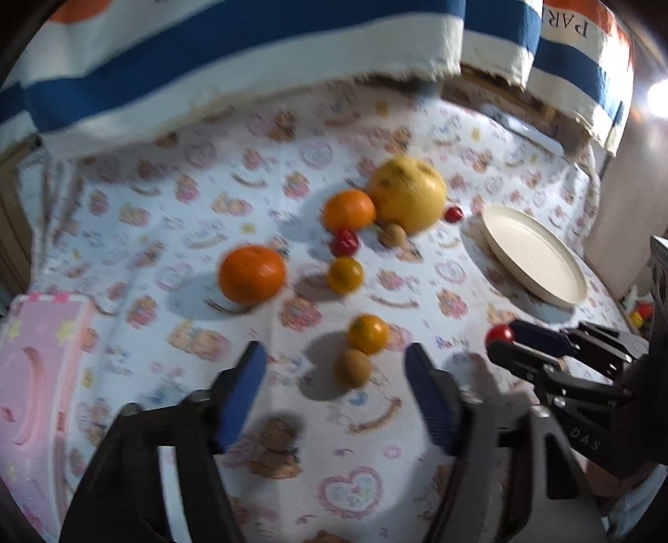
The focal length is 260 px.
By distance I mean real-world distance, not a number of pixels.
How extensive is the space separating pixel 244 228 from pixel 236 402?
0.20 meters

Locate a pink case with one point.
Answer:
[38, 376]

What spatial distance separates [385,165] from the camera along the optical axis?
0.24 meters

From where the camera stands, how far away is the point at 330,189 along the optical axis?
0.954 feet

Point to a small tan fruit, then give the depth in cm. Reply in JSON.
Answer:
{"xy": [353, 368], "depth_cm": 14.2}

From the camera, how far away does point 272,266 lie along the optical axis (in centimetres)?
17.3

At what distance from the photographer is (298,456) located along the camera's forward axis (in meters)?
0.12

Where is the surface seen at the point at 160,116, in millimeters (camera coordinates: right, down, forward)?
(-140, -133, 142)

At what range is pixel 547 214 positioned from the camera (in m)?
0.34

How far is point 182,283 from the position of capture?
0.627 ft

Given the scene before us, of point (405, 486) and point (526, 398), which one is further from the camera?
point (526, 398)

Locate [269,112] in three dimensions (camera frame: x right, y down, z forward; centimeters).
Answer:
(-6.5, -17.2, 21.9)

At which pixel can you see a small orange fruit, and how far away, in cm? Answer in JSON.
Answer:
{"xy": [368, 333], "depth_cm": 15.4}

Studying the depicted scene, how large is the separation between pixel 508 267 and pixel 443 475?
0.725 feet

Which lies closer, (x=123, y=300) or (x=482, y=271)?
(x=123, y=300)

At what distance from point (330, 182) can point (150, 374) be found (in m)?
0.27

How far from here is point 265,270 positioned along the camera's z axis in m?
0.17

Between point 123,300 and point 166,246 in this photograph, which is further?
point 166,246

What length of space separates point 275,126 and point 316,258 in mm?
149

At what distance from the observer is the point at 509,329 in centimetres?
15.2
